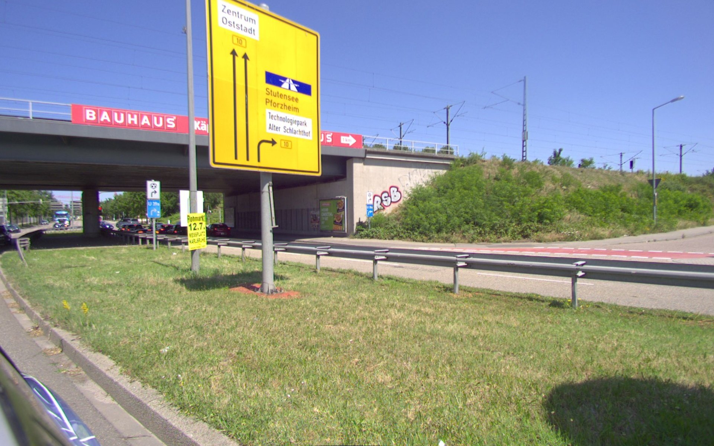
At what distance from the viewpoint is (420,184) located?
3165 centimetres

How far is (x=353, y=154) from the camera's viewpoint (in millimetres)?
28114

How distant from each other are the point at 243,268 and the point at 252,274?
116 cm

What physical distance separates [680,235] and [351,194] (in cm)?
2201

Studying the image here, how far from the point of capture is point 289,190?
121ft

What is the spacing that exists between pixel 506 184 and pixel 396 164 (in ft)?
27.9

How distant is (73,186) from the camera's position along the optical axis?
34743mm

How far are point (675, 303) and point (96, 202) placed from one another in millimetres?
43905

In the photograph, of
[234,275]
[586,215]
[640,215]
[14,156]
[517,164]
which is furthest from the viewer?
[517,164]

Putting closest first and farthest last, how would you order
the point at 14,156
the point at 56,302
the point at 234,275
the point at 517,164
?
the point at 56,302 → the point at 234,275 → the point at 14,156 → the point at 517,164

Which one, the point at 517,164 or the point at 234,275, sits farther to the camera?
the point at 517,164

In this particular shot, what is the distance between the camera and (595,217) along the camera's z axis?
2457 cm

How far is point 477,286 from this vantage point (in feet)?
29.2

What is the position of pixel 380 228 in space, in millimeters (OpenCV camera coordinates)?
(2189, 489, 27943)

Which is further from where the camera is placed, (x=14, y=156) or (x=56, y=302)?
(x=14, y=156)

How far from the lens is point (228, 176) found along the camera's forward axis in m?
28.3

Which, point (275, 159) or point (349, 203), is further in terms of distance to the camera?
point (349, 203)

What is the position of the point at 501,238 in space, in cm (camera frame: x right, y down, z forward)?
(942, 100, 2321)

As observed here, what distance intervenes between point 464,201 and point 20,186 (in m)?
37.8

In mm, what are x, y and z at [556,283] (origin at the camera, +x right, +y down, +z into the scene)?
(5144, 1505, 9310)

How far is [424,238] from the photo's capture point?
24.4 m

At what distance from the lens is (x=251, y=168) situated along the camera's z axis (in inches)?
269

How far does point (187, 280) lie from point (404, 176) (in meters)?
24.0
